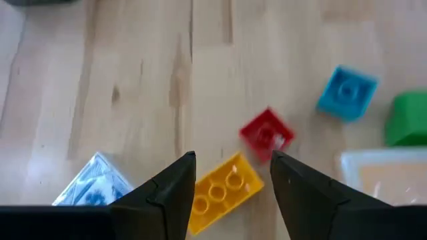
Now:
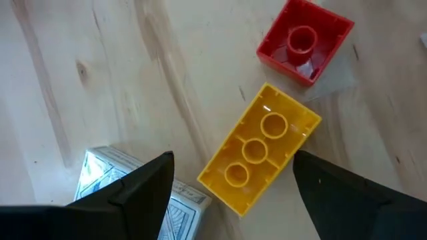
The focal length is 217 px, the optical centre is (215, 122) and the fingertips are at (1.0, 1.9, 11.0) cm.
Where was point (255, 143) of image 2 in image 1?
[219, 188]
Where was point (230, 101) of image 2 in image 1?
[212, 155]
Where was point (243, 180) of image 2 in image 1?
[203, 210]
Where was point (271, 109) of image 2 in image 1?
[236, 170]
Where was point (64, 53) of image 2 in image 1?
[108, 78]
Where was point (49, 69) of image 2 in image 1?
[90, 84]
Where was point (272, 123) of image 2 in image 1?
[234, 179]
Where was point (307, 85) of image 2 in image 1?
[264, 162]
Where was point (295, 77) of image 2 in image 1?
[258, 154]
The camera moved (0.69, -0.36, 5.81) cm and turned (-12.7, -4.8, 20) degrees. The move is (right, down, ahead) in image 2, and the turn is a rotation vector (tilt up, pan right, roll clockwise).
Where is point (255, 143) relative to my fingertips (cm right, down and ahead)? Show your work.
In image 1: (219, 188)
Lens distortion: small, but there's too little parallax to triangulate reliably
Estimated depth ≈ 10.8 cm
Right of the camera = (x - centre x) × depth / focal length = (255 - 215) × 10.8 / 217 = 2.0 cm
Down from the camera = (y - centre y) × depth / focal length = (143 - 122) × 10.8 / 217 = 1.0 cm
Offset = (right, down, depth) - fingertips = (2.0, 1.0, 10.8) - (1.0, 1.9, 11.0) = (1.0, -0.9, -0.2) cm
Would closing now pinch that exact spot? yes
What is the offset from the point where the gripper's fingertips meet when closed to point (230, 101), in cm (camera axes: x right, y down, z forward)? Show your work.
In image 1: (212, 155)
Lens distortion: small
Corrected for the turn = (212, 155) rotated by (12.7, 4.8, -20) degrees = (233, 103)
Disparity in x = 233 - 230 = 3 px, too small to triangulate
Estimated depth ≈ 13.5 cm
Right of the camera = (x - centre x) × depth / focal length = (230 - 215) × 13.5 / 217 = 0.9 cm
Down from the camera = (y - centre y) × depth / focal length = (101 - 122) × 13.5 / 217 = -1.3 cm
Offset = (right, down, depth) - fingertips = (0.9, -1.3, 13.5) - (1.0, 1.9, 11.0) = (-0.1, -3.2, 2.5) cm
Would closing now pinch that exact spot? no
